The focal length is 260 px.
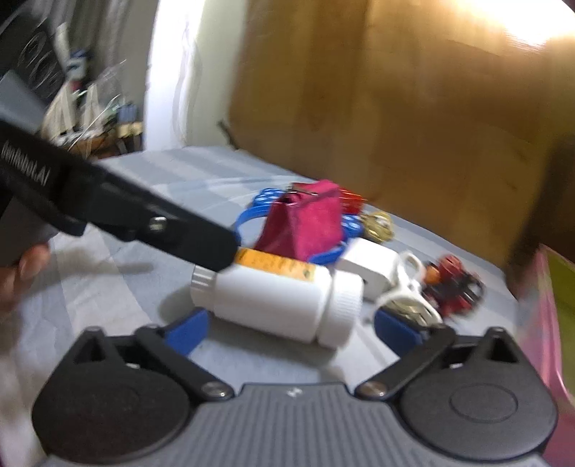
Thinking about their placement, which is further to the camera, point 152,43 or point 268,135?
point 152,43

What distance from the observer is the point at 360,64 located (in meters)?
0.344

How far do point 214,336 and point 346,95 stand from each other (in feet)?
1.307

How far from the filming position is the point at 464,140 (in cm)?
31.0

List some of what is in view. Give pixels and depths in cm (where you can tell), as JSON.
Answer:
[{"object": "magenta pouch", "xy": [305, 226]}, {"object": "bottle", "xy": [277, 301], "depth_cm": 14.8}]

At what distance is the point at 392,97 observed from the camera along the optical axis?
1.120 ft

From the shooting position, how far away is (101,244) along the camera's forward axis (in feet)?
0.746

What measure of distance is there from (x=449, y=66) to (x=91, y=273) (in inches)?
19.60

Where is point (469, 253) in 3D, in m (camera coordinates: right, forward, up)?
(0.276, 0.360, -0.008)

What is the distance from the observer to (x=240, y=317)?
0.157 metres

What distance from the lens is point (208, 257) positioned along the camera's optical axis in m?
0.140

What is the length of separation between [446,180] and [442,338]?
356 millimetres

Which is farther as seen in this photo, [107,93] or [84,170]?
[107,93]

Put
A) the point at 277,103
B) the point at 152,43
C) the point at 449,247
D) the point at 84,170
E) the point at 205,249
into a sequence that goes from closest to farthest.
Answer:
the point at 84,170 → the point at 205,249 → the point at 449,247 → the point at 277,103 → the point at 152,43

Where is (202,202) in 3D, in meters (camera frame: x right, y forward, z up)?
(-0.124, 0.347, 0.062)

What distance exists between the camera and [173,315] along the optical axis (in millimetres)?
174

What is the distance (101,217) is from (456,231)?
1.430 feet

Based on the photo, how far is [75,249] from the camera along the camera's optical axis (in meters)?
0.211
